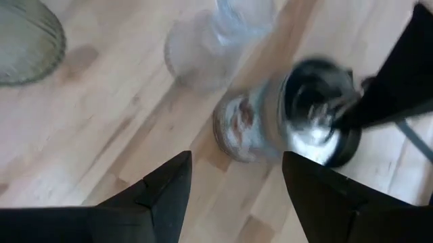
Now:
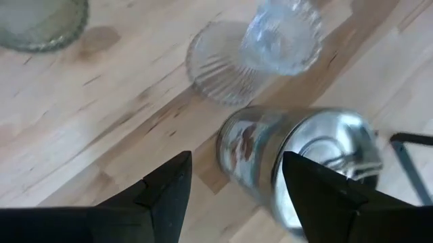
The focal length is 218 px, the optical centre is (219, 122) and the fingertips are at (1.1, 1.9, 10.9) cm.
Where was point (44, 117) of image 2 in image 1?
[49, 141]
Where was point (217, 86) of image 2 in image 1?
[199, 73]
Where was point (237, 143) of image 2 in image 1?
[237, 117]
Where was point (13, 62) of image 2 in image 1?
[8, 96]
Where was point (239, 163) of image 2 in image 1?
[244, 132]
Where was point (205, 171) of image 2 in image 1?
[210, 153]
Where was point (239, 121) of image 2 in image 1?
[230, 101]
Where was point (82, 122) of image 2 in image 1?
[85, 137]
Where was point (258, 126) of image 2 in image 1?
[250, 96]
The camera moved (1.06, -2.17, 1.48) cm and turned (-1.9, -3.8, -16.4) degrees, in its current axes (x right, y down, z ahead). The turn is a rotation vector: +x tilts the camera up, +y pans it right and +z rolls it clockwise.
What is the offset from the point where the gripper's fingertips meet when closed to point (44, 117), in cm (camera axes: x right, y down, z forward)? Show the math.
Same point in image 1: (49, 141)
Lens distortion: small
Without the rotation = (49, 141) rotated by (1.9, 3.8, 16.4) degrees = (73, 89)
Shift in x = 73 − 44 = 29 px
Pixels from centre = 73 − 219 = -146 px
Depth = (focal length × move right − pixels from centre × move ahead) / shift = (218 × 1.06 − (-146) × 1.48) / 29 = (231.08 − (-216.08)) / 29 = 447.16 / 29 = 15.4 cm
Right of the camera = (x − centre x) × depth / focal length = (44 − 219) × 15.4 / 218 = -12.4 cm
Down from the camera = (y − centre y) × depth / focal length = (117 − 122) × 15.4 / 218 = -0.4 cm
Offset = (right, down, depth) − fingertips = (-12.4, -0.4, 15.4) − (1.1, 1.9, 10.9) = (-13.5, -2.3, 4.5) cm
Would the fingertips close on that exact spot? no
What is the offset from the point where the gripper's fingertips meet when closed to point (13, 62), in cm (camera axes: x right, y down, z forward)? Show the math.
Same point in image 1: (8, 96)
Lens distortion: small
Without the rotation = (8, 96) rotated by (1.9, 3.8, 16.4) degrees = (48, 37)
Shift in x = 48 − 13 = 35 px
Pixels from centre = 48 − 219 = -171 px
Depth = (focal length × move right − pixels from centre × move ahead) / shift = (218 × 1.06 − (-171) × 1.48) / 35 = (231.08 − (-253.08)) / 35 = 484.16 / 35 = 13.8 cm
Right of the camera ≈ -13.2 cm
Down from the camera ≈ -3.9 cm
Offset = (right, down, depth) − fingertips = (-13.2, -3.9, 13.8) − (1.1, 1.9, 10.9) = (-14.3, -5.8, 2.9) cm
Would the fingertips close on that exact spot? no
